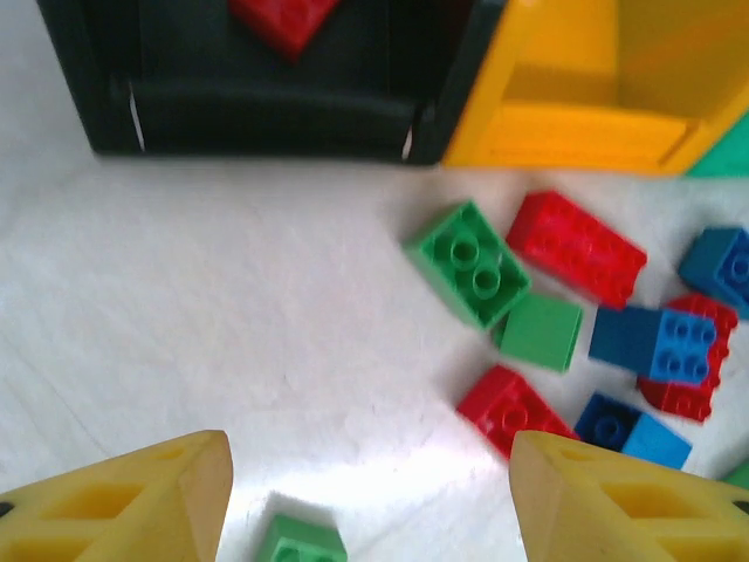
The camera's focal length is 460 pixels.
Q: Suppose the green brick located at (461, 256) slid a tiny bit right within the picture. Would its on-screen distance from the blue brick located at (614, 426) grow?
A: no
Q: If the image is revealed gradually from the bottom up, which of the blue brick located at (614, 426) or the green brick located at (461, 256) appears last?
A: the green brick
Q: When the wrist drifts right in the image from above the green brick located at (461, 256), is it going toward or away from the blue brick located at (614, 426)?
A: toward
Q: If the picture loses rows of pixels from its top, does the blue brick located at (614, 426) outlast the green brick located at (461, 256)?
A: yes
